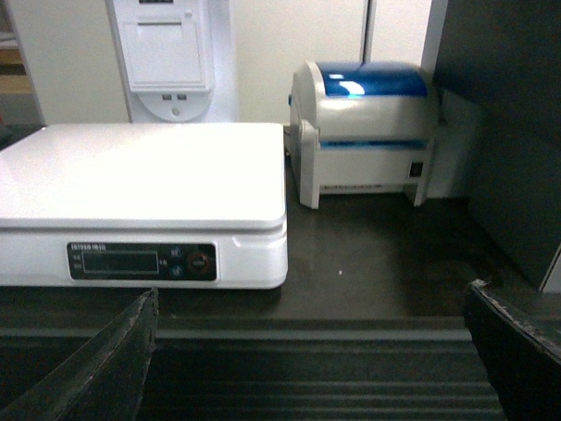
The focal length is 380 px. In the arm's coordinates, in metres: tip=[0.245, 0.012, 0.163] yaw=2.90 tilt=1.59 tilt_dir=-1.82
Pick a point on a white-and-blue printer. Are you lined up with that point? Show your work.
White-and-blue printer: pixel (367, 130)
Spot straight below the gripper: below the image
Offset right in the image ≈ 0.104 m
Offset up in the image ≈ 0.372 m
Image right, in the arm's axes = (cos(yaw), sin(yaw)) = (cos(2.90), sin(2.90)) = (-0.971, 0.239)
Image up, in the arm's axes = (-sin(yaw), cos(yaw)) = (-0.239, -0.971)
Move = offset right × image right + offset up × image up = 0.104 × (-0.971, 0.239) + 0.372 × (-0.239, -0.971) = (-0.190, -0.336) m
Goal = tip + move = (0.245, 0.012) + (-0.190, -0.336) = (0.055, -0.324) m
Distance to move = √((-0.190)² + (-0.336)²) = 0.386 m
Lined up (within 0.02 m)? 0.386 ≥ 0.02, so no
